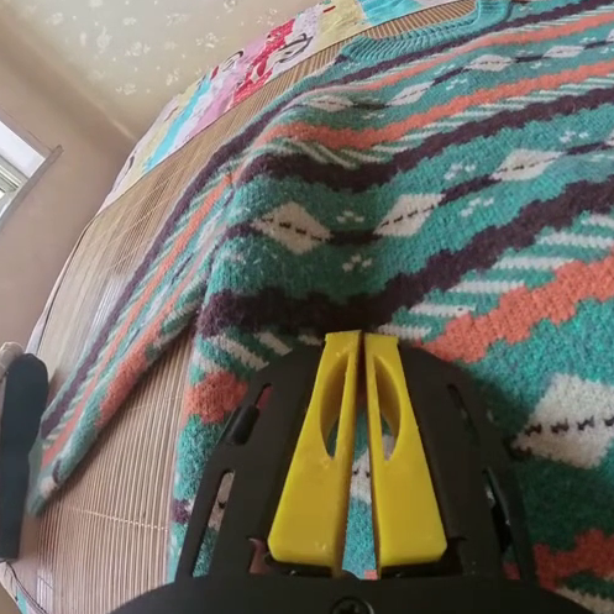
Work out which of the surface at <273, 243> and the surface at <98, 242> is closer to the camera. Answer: the surface at <273, 243>
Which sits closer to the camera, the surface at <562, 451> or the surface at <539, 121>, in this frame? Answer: the surface at <562, 451>
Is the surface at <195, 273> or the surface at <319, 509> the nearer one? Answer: the surface at <319, 509>
